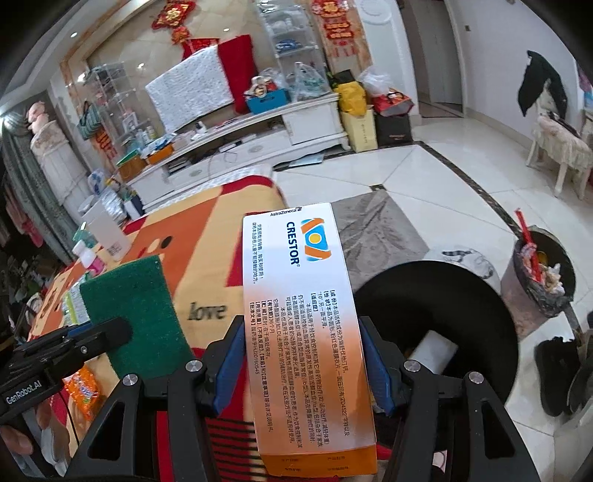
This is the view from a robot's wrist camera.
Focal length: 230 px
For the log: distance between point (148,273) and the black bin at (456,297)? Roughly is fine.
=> 309 mm
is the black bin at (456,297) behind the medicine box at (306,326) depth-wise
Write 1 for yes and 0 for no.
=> 1
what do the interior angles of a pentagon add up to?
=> they add up to 540 degrees.
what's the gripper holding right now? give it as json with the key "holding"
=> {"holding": "crestor box"}
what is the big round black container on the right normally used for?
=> holding trash
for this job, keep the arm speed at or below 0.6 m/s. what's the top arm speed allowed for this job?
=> 0.6 m/s
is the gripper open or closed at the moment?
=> it's closed around an object.
